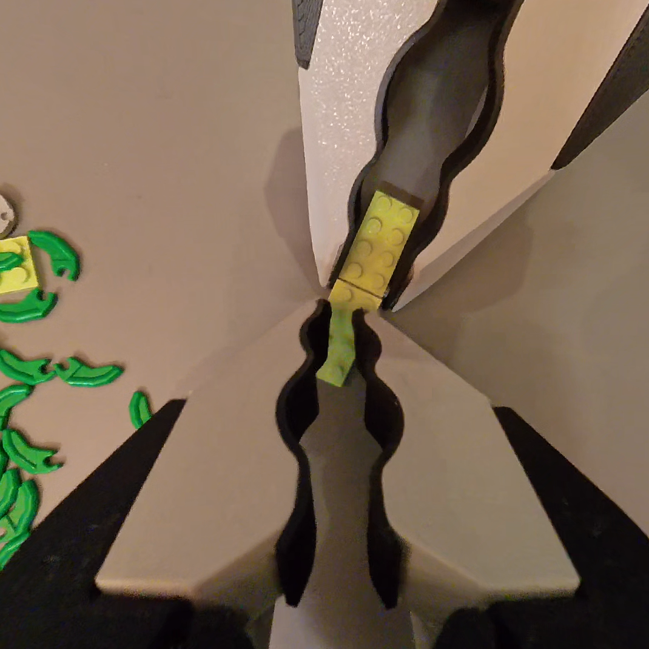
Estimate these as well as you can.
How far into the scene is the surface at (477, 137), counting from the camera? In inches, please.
approx. 5.1 inches
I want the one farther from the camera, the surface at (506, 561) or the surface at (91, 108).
the surface at (91, 108)
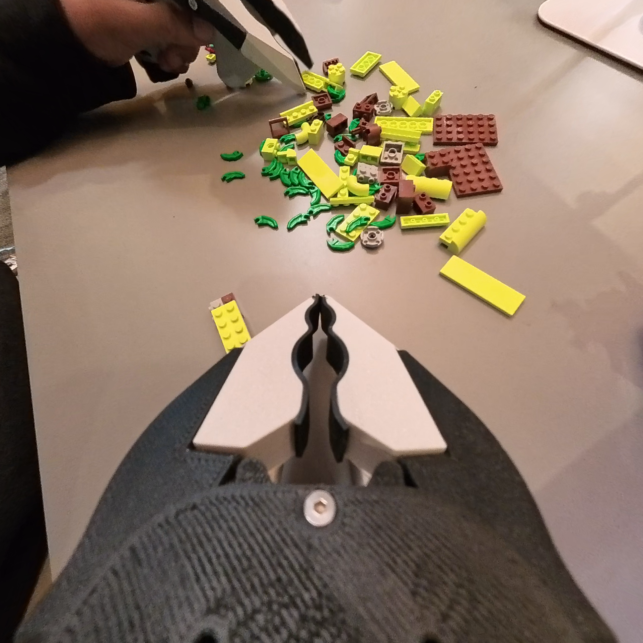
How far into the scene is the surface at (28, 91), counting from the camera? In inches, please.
approx. 8.9 inches
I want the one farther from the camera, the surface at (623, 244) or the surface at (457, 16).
the surface at (457, 16)
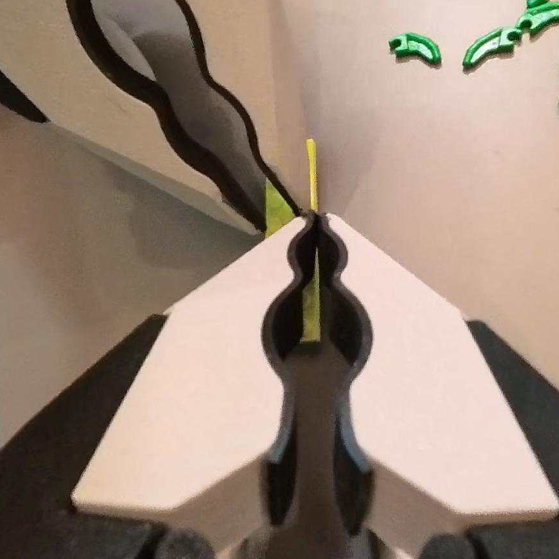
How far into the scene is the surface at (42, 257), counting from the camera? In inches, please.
approx. 8.2 inches
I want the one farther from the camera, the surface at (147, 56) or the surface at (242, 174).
the surface at (147, 56)
